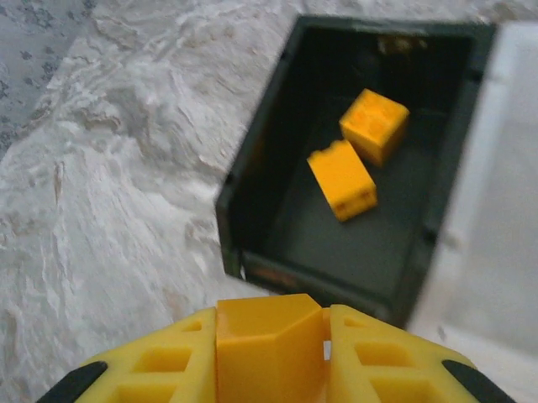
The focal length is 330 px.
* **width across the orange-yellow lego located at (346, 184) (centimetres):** 3.1
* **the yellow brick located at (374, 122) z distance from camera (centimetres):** 21.8
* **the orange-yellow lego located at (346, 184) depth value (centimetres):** 21.8
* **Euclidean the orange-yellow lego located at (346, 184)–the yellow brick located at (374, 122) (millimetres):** 45
